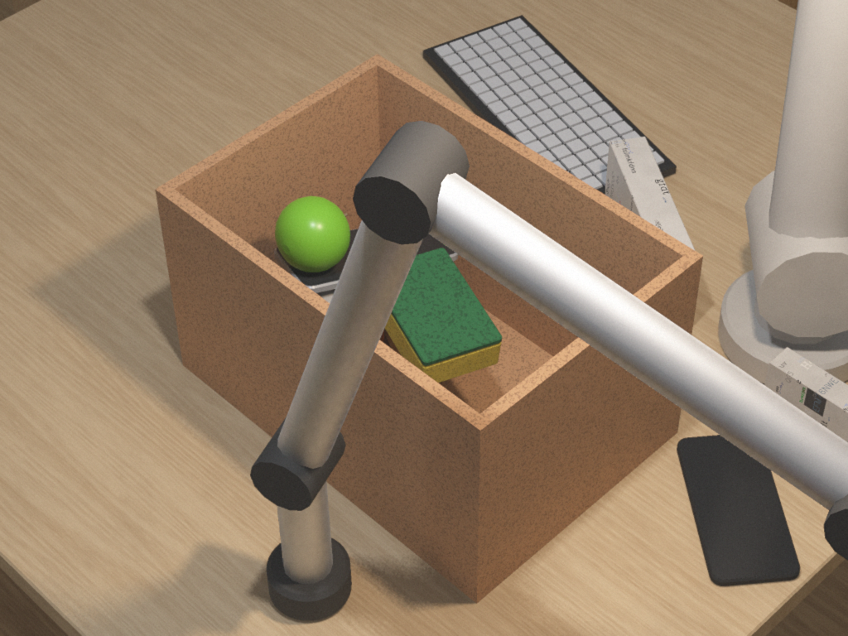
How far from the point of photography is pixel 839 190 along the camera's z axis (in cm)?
147.4

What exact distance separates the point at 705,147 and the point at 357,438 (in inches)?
23.63

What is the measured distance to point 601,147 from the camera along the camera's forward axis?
72.04 inches

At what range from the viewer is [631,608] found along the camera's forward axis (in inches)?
57.14

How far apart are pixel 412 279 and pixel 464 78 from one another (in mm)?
456

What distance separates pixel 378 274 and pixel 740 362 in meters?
0.593

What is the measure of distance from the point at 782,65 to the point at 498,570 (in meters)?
0.773

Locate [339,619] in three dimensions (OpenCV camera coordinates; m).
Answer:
(-0.069, 0.247, 1.447)

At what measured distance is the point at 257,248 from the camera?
5.300 feet

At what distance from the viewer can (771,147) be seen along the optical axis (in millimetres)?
1853

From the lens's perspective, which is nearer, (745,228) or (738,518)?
(738,518)

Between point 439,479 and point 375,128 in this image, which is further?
point 375,128

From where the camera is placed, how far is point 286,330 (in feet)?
4.744

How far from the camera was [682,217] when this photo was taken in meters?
1.780

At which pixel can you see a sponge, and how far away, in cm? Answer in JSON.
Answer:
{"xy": [442, 320], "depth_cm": 149.2}

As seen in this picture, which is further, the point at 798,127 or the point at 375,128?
the point at 375,128

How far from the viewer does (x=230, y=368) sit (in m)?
1.569

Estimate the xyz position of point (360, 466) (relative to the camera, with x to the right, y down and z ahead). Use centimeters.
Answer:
(-5.3, 12.5, 148.0)
